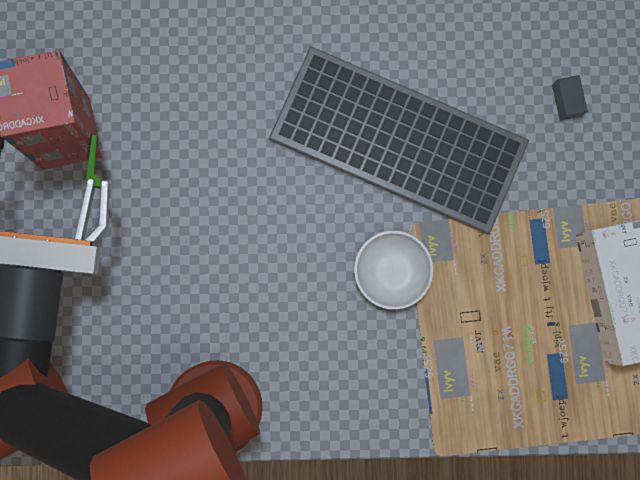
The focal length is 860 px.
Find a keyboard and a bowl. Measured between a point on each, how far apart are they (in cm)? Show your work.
Keyboard: pixel (399, 140), depth ≈ 107.3 cm
Bowl: pixel (393, 270), depth ≈ 107.1 cm
Gap across the image ≈ 16.3 cm
Depth gap = 107.3 - 107.1 = 0.2 cm
Straight-line distance = sqrt(gap across the image^2 + depth gap^2) = sqrt(16.3^2 + 0.2^2) = 16.3 cm
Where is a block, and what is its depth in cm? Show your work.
Pixel: (569, 97)
Edge pixels: (565, 78), (574, 117)
Span in the image = sqrt((574 - 565)^2 + (117 - 78)^2) = 40 px
Actual span ≈ 5.0 cm
Depth = focal length * actual span / span in the image = 860 * 5.0 / 40 = 107.5 cm
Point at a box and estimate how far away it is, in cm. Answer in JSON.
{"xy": [45, 110], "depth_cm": 83.4}
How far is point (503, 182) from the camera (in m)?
1.071
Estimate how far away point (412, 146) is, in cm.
107.2
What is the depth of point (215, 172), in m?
1.088
